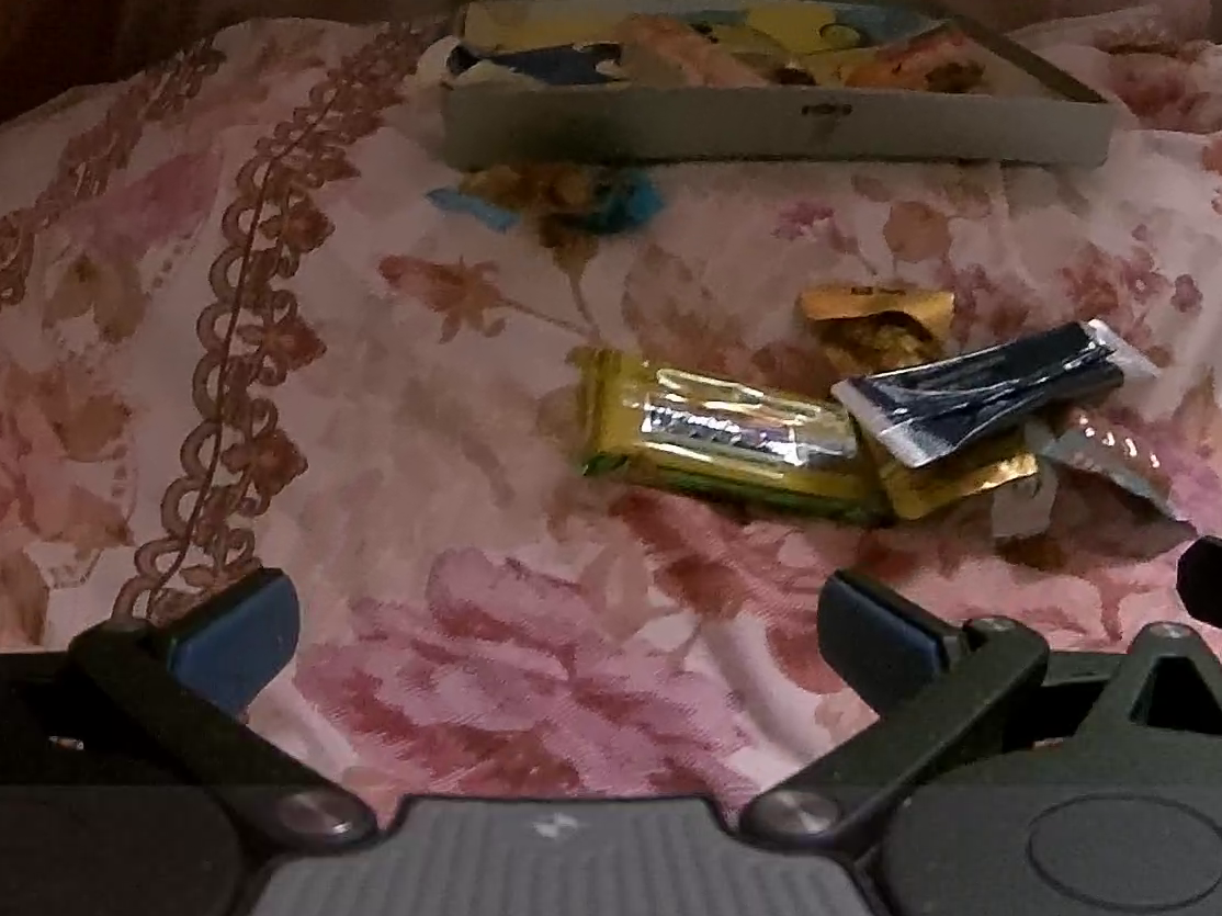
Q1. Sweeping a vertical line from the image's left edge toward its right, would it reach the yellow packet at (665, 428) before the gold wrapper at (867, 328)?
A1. yes

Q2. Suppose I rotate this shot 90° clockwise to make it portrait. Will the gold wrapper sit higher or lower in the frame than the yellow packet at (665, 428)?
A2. lower

